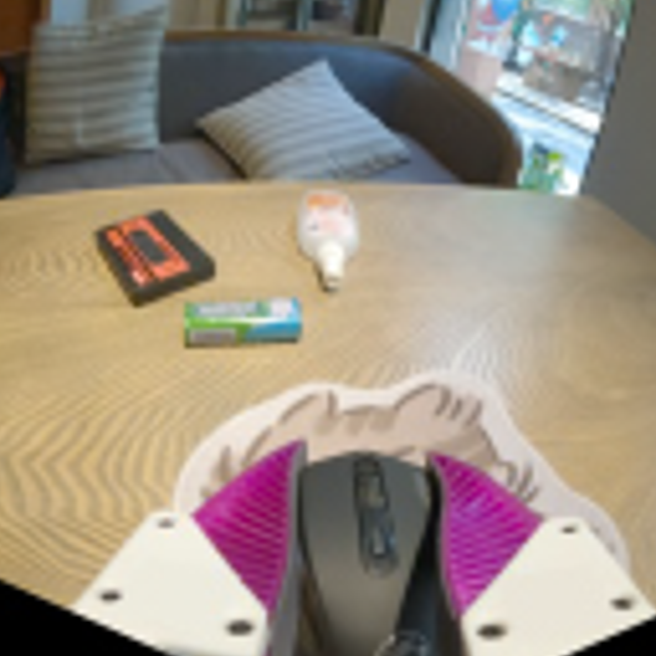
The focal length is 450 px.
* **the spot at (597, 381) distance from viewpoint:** 33.2 cm
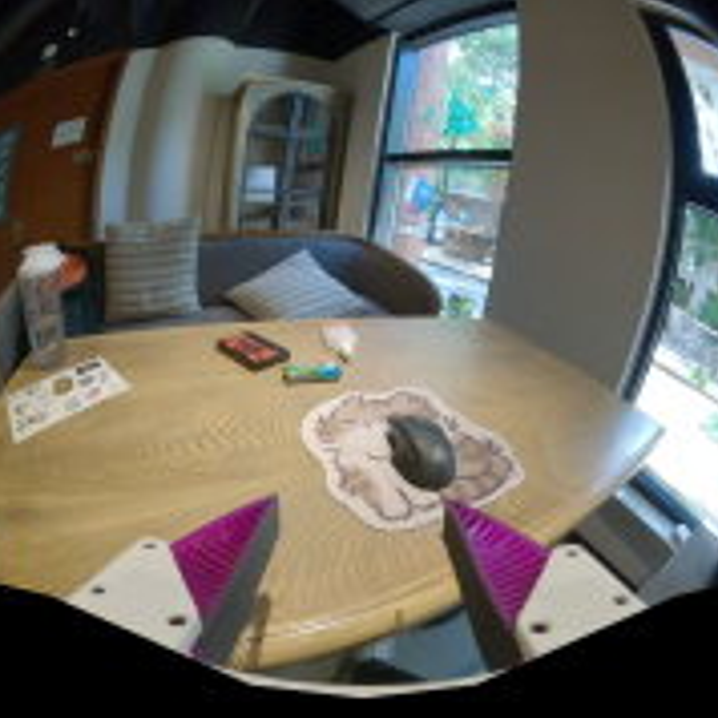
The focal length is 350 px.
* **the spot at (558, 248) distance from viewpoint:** 111.1 cm
